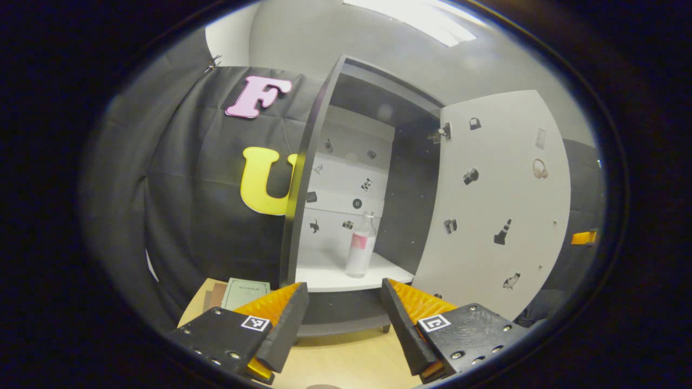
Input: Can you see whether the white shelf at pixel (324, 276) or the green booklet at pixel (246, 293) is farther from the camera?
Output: The green booklet
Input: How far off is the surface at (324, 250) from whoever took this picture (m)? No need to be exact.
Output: 0.60m
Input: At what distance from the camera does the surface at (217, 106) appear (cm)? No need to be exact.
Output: 57cm
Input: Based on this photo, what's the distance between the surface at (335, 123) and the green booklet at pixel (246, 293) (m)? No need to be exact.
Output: 0.81m
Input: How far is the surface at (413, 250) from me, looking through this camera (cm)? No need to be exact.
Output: 48cm
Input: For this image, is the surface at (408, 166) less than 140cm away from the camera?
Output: Yes
